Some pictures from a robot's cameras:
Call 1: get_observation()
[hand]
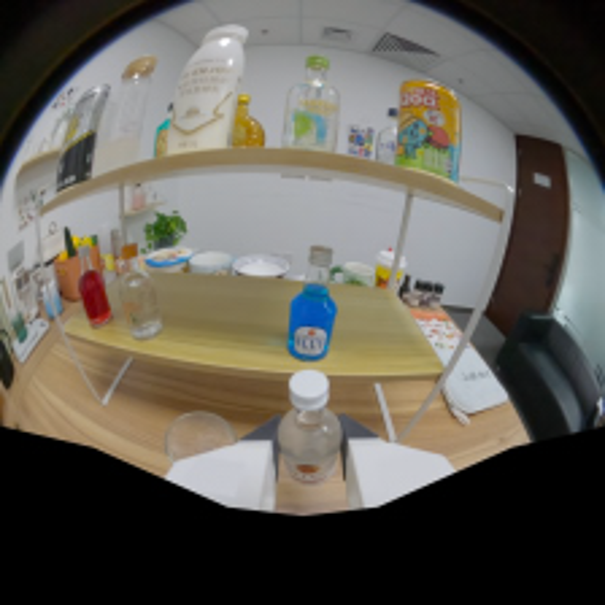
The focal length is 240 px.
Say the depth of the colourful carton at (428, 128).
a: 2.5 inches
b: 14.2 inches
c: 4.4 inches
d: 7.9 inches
c
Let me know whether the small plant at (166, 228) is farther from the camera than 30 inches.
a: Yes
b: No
a
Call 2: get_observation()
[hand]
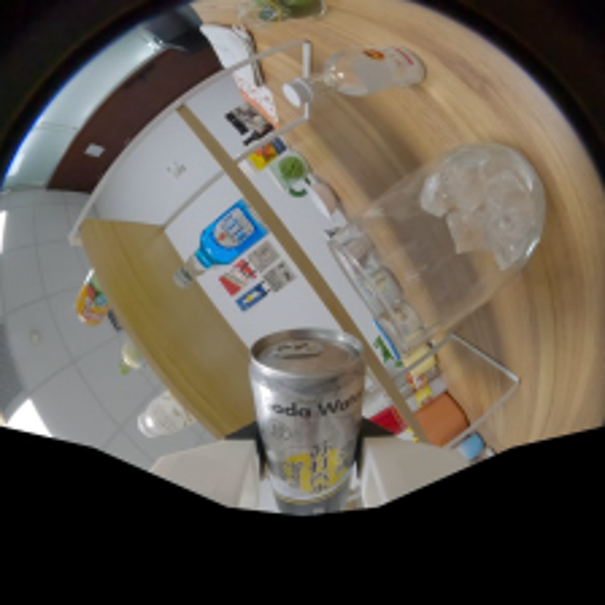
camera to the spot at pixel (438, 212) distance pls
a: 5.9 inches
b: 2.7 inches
b
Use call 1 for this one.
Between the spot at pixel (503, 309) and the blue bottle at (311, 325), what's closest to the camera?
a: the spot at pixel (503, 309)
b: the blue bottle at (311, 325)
b
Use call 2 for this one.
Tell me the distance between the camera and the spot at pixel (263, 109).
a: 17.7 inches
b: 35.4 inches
a
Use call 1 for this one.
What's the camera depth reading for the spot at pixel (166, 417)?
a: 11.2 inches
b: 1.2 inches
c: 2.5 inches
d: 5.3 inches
a
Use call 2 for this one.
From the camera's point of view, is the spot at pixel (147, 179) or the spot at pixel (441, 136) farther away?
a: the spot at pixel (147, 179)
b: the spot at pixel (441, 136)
a
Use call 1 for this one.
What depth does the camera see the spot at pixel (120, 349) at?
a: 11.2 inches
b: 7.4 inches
b
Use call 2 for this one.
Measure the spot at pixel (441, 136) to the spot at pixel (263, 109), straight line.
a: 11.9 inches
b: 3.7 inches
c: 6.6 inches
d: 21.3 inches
d
